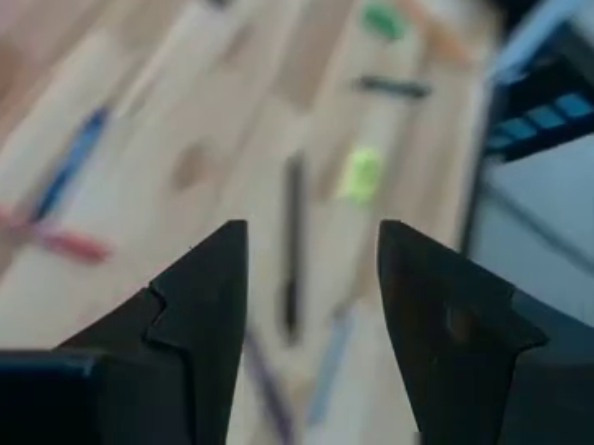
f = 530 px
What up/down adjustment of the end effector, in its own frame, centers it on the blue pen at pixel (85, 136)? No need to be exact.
Down: 2 in
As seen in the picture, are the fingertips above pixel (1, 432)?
Yes
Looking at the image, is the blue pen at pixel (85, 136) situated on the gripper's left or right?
Left
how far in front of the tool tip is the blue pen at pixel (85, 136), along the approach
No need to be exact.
9 in
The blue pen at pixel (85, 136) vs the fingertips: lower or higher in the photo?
Higher
